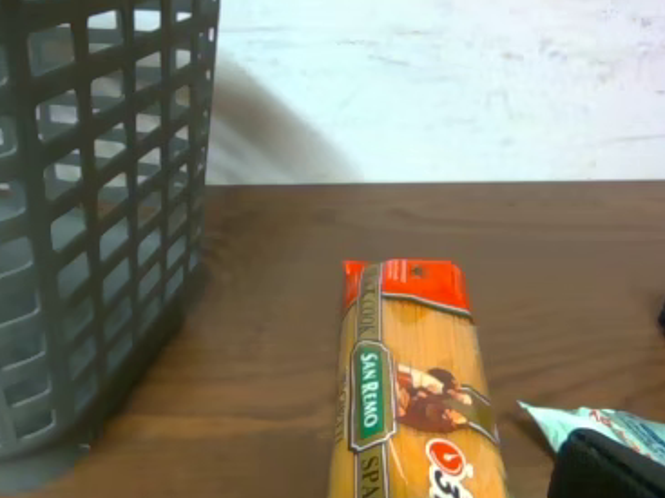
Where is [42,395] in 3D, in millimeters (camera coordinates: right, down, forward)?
(-129, 65, 243)

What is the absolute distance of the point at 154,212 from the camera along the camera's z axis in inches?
12.14

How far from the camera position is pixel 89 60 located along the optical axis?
0.209 metres

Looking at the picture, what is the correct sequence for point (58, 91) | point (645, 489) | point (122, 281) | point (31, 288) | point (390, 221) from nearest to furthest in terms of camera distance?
point (645, 489), point (58, 91), point (31, 288), point (122, 281), point (390, 221)

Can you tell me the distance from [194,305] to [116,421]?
0.398 feet

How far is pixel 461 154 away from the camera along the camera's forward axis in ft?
2.118

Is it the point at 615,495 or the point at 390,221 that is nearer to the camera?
the point at 615,495

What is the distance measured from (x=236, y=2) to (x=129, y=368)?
366mm

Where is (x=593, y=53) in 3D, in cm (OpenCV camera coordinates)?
(24.6, -18.7, 61.3)

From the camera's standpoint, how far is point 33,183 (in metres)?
0.194

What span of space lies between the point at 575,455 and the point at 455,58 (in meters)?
0.552

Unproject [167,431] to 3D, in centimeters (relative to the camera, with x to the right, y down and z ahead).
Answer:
(-9.2, 10.2, 31.6)

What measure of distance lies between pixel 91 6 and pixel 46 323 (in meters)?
0.124

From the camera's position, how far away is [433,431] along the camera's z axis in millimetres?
288

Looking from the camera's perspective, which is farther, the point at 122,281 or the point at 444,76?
the point at 444,76

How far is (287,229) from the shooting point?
53.9 centimetres

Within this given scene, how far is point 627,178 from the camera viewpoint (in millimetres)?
688

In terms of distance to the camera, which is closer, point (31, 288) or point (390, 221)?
point (31, 288)

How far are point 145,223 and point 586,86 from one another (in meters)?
0.498

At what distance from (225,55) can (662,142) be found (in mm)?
462

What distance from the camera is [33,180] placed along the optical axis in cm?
19.3

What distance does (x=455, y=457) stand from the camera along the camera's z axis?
27.9cm

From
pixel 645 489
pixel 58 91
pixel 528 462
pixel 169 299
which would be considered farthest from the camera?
pixel 169 299
